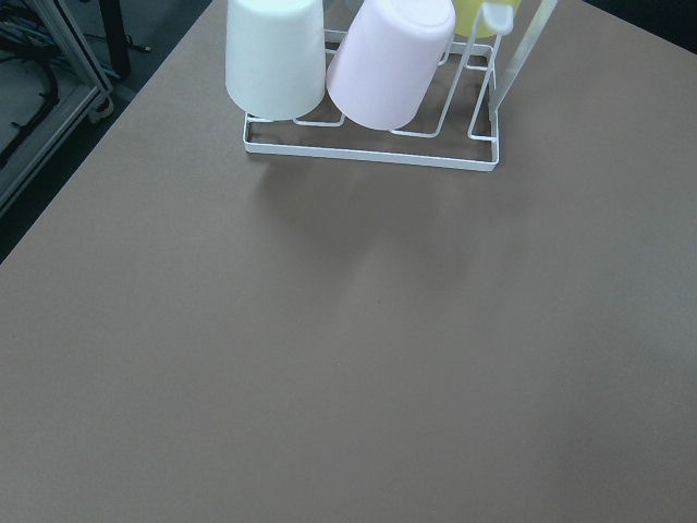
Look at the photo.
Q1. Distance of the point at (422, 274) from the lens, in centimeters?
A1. Depth: 43 cm.

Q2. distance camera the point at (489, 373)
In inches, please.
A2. The depth is 16 in.

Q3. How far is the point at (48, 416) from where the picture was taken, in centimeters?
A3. 37 cm.

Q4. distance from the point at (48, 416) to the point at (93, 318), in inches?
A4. approx 3 in

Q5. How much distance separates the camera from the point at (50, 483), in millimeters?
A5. 356 mm, roughly.

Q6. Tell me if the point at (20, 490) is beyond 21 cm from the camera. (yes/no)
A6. yes

